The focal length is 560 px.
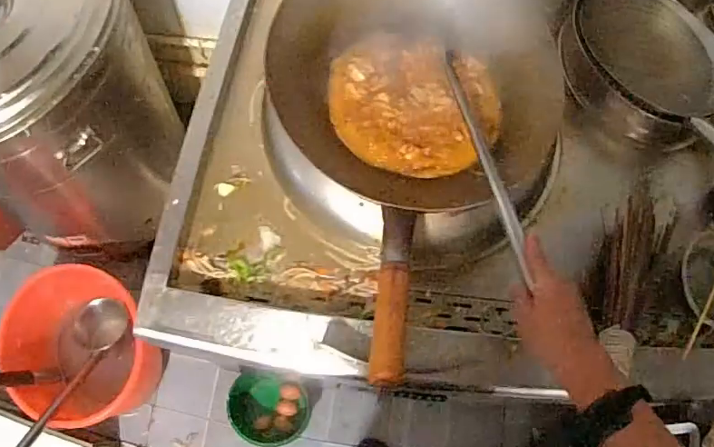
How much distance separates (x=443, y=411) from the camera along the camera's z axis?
137.9 centimetres

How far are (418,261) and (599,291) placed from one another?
0.842 ft

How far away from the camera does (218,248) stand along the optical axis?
0.743 m

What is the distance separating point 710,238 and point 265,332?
0.690 metres

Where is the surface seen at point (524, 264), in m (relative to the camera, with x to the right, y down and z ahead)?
(0.183, 0.047, 0.594)

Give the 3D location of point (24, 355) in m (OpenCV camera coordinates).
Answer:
(-0.758, 0.327, 1.103)

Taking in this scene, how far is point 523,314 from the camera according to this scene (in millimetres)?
576

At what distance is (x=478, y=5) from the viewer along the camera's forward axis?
26.86 inches

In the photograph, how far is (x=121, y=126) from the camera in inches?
41.25

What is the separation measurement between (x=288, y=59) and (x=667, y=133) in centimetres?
68.7

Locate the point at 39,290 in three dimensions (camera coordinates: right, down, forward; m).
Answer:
(-0.734, 0.174, 1.146)

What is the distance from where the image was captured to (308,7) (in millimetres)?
649

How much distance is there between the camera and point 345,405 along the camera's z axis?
1367 millimetres

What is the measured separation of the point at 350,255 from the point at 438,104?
0.796 ft

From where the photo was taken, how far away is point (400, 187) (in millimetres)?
730

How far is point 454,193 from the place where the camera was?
0.744m
